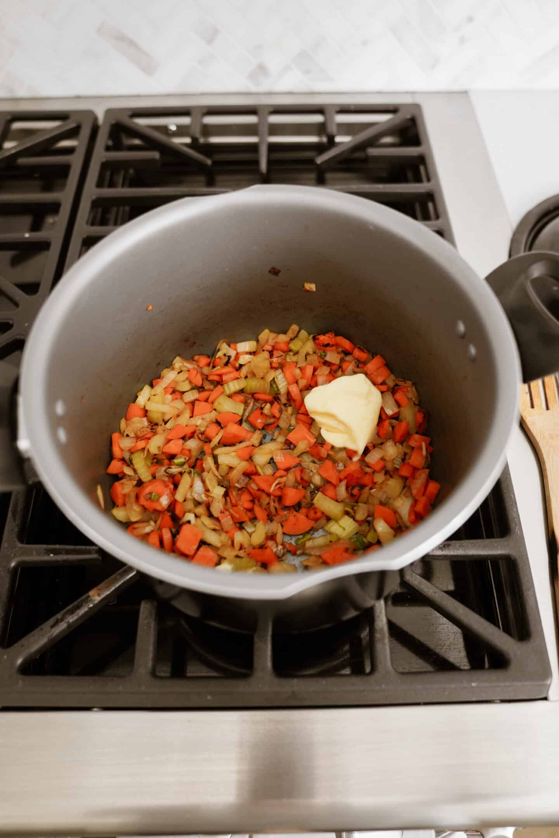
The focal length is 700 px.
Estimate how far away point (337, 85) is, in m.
0.548
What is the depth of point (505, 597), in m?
0.376
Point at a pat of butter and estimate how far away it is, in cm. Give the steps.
Pixel: (346, 411)
Edges: (334, 380), (362, 452)
Span in the image = √((362 - 334)² + (452 - 380)²) = 77 px
Actual span ≈ 4.9 cm
Depth = focal length × actual span / span in the image = 700 × 4.9 / 77 = 44.5 cm
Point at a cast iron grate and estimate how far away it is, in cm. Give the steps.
Pixel: (254, 158)
Edges: (90, 168), (428, 152)
Span in the image = √((428 - 90)² + (168 - 152)²) = 338 px
Actual span ≈ 25.5 cm
Depth = focal length × actual span / span in the image = 700 × 25.5 / 338 = 52.8 cm
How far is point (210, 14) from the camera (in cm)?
49.4
